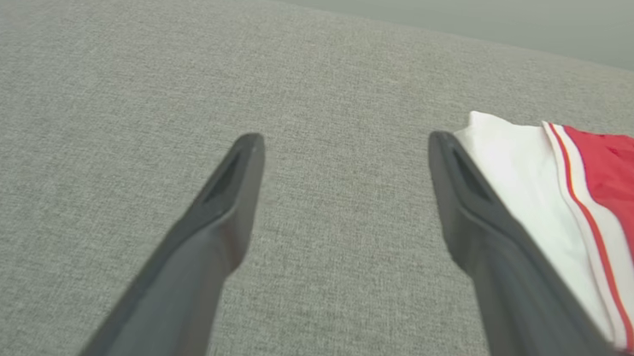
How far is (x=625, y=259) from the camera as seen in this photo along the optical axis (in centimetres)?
20.1

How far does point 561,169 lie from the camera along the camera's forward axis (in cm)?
25.0

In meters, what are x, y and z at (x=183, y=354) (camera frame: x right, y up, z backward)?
(-0.020, -0.027, -0.068)

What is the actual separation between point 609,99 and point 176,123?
34.6cm

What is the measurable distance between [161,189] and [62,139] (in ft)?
0.233

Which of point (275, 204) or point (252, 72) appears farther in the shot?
point (252, 72)

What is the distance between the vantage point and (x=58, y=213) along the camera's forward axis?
0.209 m

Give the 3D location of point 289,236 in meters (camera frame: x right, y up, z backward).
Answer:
(-0.013, -0.028, -0.213)

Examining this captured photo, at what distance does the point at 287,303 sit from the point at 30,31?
0.970 ft

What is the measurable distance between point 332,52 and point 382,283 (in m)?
0.197

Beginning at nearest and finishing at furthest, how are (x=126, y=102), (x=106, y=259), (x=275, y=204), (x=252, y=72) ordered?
(x=106, y=259), (x=275, y=204), (x=126, y=102), (x=252, y=72)

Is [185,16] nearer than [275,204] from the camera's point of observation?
No

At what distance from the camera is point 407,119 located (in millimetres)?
280

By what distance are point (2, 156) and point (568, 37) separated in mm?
686

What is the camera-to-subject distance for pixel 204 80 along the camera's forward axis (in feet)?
0.930

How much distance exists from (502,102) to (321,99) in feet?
0.459

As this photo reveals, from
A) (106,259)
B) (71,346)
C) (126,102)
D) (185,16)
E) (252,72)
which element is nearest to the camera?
(71,346)

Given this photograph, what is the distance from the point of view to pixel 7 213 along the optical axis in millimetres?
207

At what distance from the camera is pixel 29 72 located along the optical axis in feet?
0.908

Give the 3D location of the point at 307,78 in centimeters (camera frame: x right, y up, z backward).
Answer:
(-0.7, 7.3, -29.9)

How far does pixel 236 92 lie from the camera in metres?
0.279

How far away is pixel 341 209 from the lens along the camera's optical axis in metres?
0.227

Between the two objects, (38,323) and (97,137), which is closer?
(38,323)
